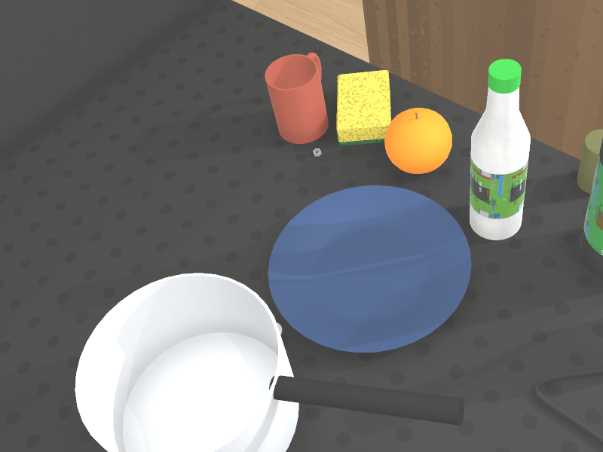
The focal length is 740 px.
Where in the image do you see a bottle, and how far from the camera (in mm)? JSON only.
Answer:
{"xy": [499, 157], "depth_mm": 754}

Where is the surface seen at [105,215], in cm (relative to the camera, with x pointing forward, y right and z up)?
(98.9, -26.2, 1.5)

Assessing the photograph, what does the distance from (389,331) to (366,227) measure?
15.2 centimetres

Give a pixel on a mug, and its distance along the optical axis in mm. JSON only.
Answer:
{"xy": [300, 102], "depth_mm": 953}

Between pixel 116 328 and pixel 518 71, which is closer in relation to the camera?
pixel 518 71

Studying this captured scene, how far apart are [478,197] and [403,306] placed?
0.480ft

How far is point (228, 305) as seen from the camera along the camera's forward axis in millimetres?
790

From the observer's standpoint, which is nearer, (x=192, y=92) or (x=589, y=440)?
(x=589, y=440)

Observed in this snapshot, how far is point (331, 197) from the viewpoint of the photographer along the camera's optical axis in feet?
3.006

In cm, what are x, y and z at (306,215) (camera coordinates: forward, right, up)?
(90.7, 0.6, 1.3)

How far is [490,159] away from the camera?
0.759 meters

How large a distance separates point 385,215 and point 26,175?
527 mm

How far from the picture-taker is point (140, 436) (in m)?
0.779

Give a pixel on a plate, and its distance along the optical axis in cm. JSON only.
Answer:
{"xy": [369, 269], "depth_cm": 86.1}

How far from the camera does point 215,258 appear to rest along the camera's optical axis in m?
0.914

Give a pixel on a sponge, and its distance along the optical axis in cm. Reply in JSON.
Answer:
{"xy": [362, 107], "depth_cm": 98.7}

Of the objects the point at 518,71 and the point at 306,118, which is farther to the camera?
the point at 306,118

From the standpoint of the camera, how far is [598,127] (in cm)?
135.7

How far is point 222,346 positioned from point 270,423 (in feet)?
0.543

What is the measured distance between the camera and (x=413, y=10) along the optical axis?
1497 millimetres

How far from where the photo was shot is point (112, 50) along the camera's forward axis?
1.152 m
